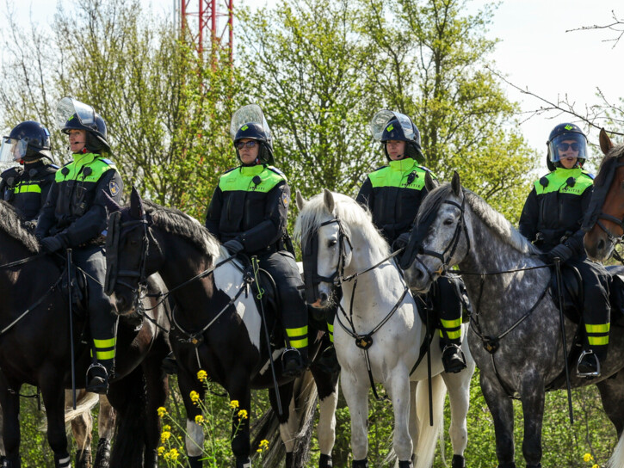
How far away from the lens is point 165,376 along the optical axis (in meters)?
18.4

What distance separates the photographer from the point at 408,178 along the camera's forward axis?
17567 millimetres

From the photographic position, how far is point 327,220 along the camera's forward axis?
14.9m

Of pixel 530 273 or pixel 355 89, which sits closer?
pixel 530 273

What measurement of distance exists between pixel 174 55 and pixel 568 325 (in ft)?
103

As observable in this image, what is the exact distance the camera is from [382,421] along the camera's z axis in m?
43.6

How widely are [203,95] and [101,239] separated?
27.6 meters

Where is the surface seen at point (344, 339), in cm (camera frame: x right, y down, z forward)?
(27, 89, 1601)

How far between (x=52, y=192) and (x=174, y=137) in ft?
89.2

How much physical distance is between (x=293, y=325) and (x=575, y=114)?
3825 millimetres

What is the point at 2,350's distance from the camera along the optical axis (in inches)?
630

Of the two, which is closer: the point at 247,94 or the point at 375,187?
the point at 375,187

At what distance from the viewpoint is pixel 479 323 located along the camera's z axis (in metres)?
15.5

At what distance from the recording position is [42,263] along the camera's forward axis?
1646 centimetres

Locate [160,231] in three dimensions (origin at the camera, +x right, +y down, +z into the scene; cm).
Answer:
(-126, -2, 1591)

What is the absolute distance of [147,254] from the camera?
1524 centimetres

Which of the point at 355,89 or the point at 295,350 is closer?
the point at 295,350

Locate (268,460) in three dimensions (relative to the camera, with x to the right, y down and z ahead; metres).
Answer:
(-0.45, 2.34, 19.64)

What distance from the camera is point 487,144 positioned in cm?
4446

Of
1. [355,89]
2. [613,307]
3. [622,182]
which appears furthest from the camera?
[355,89]

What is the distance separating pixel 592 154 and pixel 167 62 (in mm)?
14544

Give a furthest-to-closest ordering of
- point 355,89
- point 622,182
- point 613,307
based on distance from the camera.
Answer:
point 355,89 > point 613,307 > point 622,182

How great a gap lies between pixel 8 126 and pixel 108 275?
32.5 m
